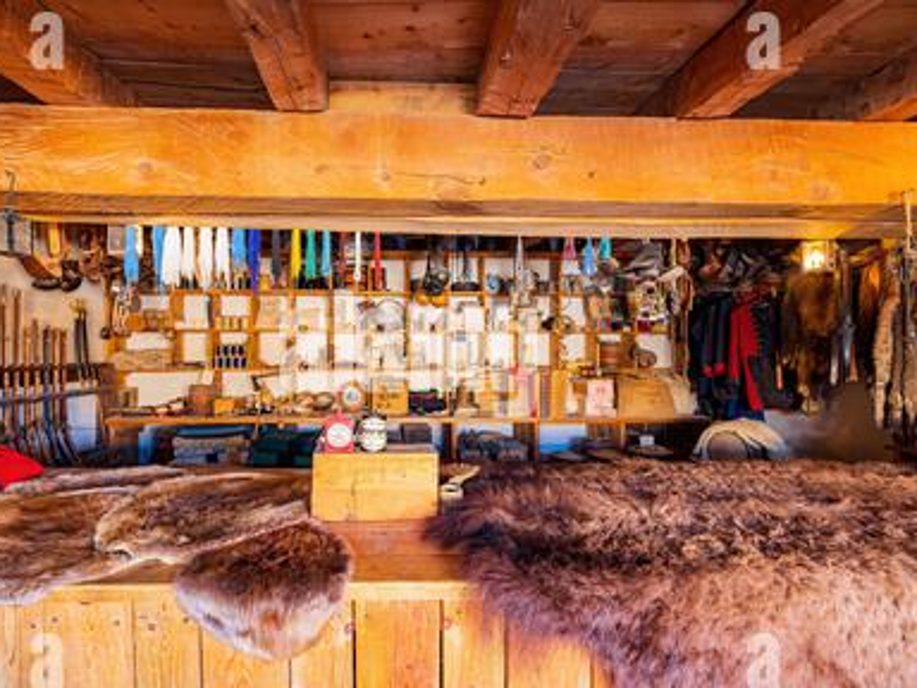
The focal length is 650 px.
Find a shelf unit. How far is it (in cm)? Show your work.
Position in the image: (409, 333)
Opposite edges: (113, 342), (696, 419)
Apparent span = √((696 - 113)² + (419 - 342)²) = 588 px
Actual span ≈ 358.0 cm
Distance from the camera = focal length · actual span / apparent span = 650 · 358.0 / 588 = 395.7 cm
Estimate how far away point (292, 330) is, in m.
3.916
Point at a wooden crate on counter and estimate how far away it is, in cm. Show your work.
Position in the image: (376, 486)
Opposite edges: (311, 490), (438, 478)
Apparent span = √((438 - 311)² + (490 - 478)²) = 128 px
Actual span ≈ 30.0 cm
Distance from the camera = focal length · actual span / apparent span = 650 · 30.0 / 128 = 152.3 cm
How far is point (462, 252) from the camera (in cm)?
379.0
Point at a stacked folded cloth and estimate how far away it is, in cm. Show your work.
Position in the image: (211, 445)
Opposite edges: (175, 447), (249, 443)
Apparent span = √((249 - 175)² + (447 - 443)²) = 74 px
Actual span ≈ 41.1 cm
Distance from the camera = focal length · actual span / apparent span = 650 · 41.1 / 74 = 361.0 cm
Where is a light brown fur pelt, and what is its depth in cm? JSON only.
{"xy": [20, 548], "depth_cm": 135.8}
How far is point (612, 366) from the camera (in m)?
3.959
